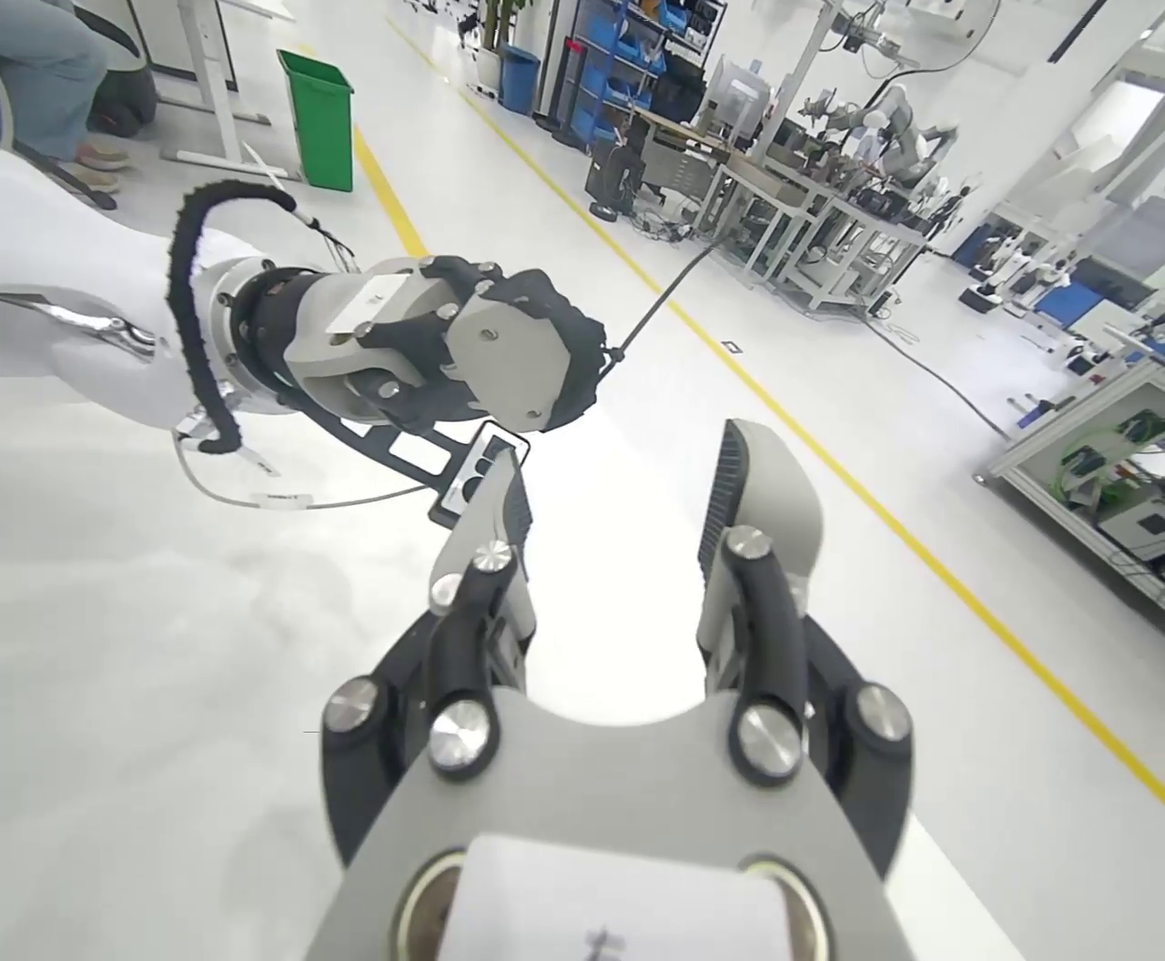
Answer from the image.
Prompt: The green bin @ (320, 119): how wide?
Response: Approx. 26 centimeters

